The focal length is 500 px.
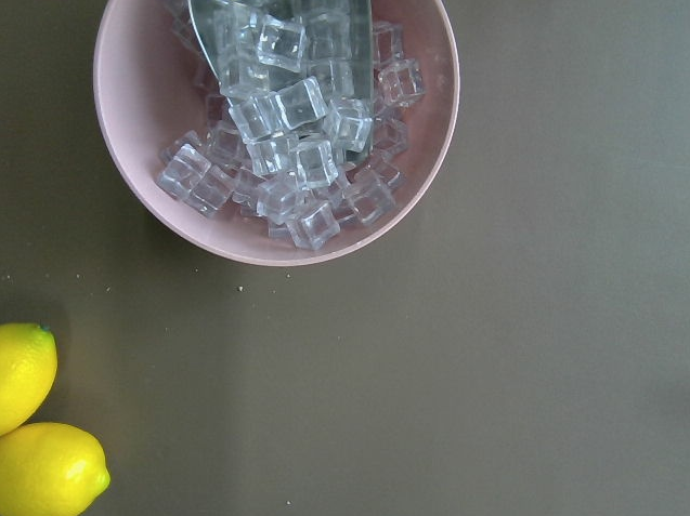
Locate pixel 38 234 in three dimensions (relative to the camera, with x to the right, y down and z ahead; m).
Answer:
(-0.227, -0.018, 0.372)

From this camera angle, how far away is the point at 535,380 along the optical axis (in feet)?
1.319

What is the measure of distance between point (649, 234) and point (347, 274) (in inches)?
9.46

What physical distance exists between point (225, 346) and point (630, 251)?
32.6 centimetres

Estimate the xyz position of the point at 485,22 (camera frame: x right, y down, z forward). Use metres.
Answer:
(0.104, -0.175, 0.370)

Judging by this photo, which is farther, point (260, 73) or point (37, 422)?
point (37, 422)

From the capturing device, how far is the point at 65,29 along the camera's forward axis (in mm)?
358

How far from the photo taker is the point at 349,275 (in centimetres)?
38.6

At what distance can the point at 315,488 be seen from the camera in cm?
40.3

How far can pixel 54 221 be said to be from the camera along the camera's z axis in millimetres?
371

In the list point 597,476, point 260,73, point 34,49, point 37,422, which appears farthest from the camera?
point 597,476

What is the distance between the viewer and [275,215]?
1.000 feet

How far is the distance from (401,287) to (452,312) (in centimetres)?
4.5

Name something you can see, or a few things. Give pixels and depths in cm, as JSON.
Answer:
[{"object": "pink ice bowl", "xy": [127, 106], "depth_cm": 29.2}]

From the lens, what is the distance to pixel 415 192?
0.936 feet

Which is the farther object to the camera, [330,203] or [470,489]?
[470,489]

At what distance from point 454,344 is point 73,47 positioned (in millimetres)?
360

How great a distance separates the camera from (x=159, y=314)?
382 millimetres
